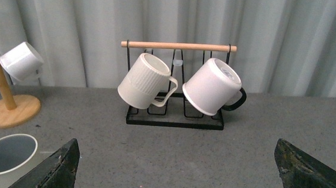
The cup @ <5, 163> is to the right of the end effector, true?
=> nope
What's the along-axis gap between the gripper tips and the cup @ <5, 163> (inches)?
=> 7.6 in
